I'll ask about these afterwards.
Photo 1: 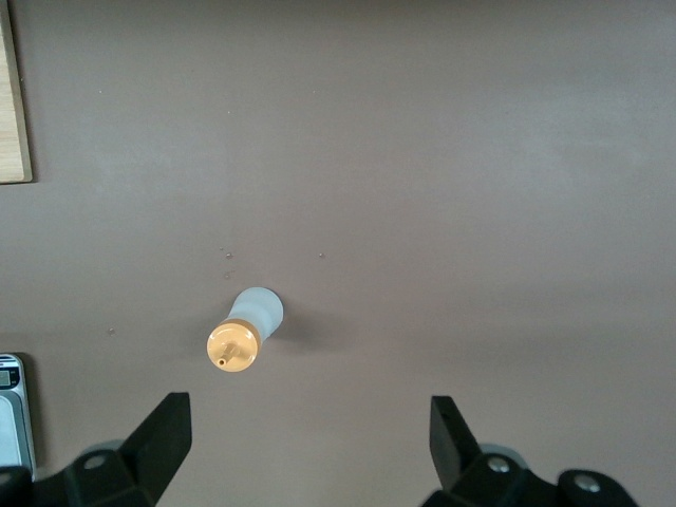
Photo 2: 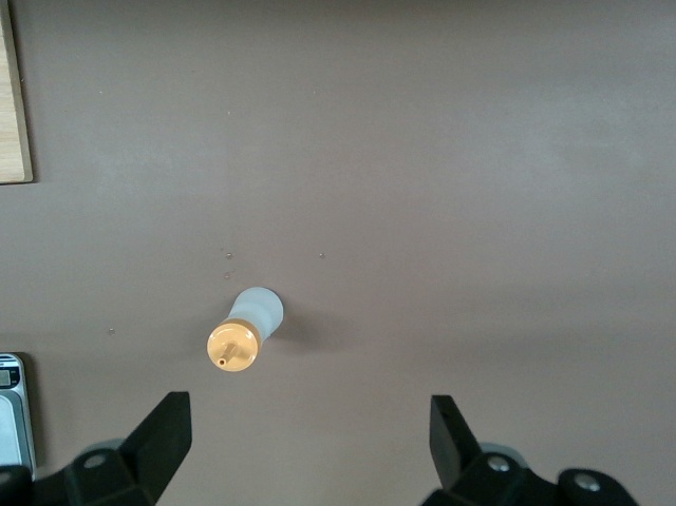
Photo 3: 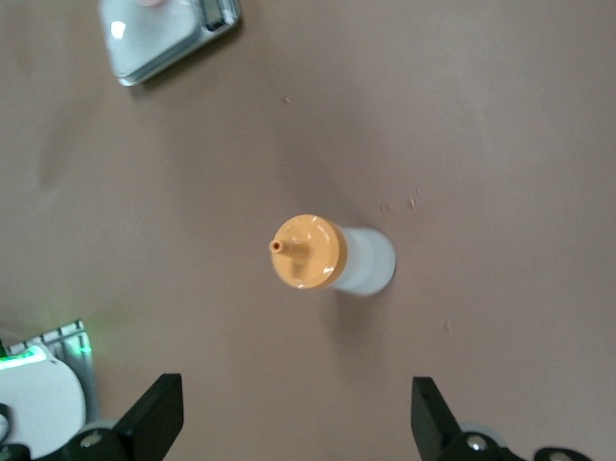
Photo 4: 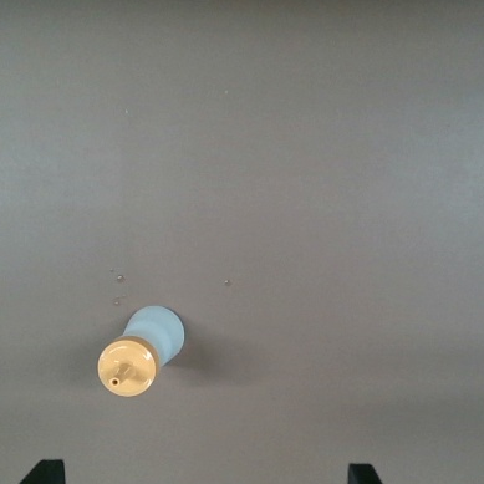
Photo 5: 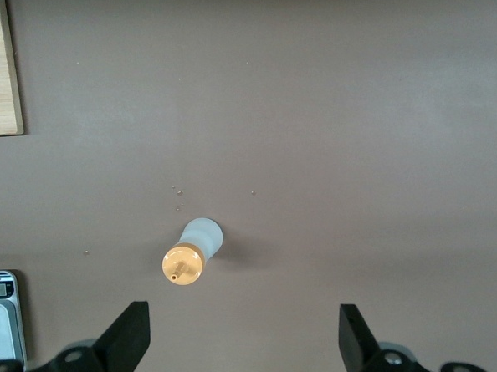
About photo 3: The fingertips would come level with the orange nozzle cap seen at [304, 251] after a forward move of 0.118m.
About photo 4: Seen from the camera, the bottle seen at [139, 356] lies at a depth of 0.437m.
